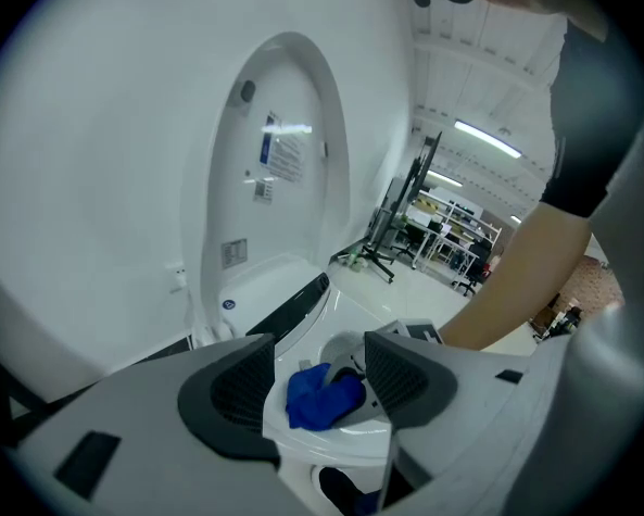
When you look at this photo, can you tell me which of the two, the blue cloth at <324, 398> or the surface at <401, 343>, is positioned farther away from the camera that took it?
The blue cloth at <324, 398>
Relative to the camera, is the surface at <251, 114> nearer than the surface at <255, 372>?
No
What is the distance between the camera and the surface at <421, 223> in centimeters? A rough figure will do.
248cm
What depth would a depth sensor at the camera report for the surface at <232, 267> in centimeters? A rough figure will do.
25cm
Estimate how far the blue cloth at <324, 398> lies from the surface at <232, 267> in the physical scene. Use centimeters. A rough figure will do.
24cm
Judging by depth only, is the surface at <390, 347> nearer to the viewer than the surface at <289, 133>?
Yes
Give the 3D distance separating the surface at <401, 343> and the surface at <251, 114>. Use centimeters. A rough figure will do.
29cm
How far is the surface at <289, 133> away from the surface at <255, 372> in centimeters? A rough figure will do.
34cm
